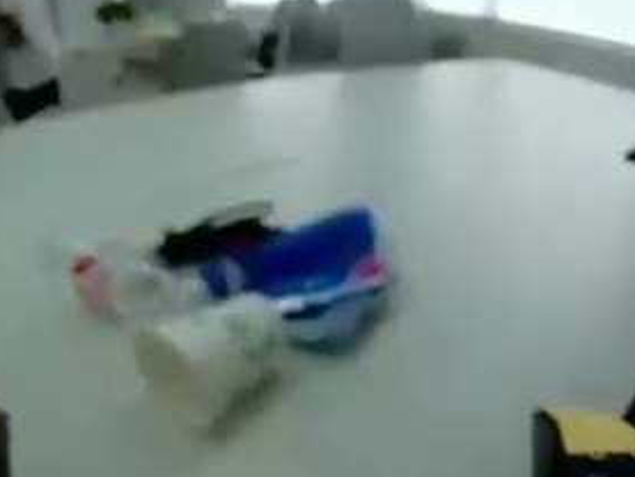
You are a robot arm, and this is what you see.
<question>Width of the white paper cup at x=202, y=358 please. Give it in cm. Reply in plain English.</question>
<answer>For the white paper cup at x=202, y=358, the width is 6.3 centimetres.</answer>
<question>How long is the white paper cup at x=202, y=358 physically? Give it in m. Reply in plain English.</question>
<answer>The length of the white paper cup at x=202, y=358 is about 0.095 metres.</answer>
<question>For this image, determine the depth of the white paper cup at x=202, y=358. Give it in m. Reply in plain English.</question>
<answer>In camera coordinates, the white paper cup at x=202, y=358 has a depth of 0.272 metres.</answer>
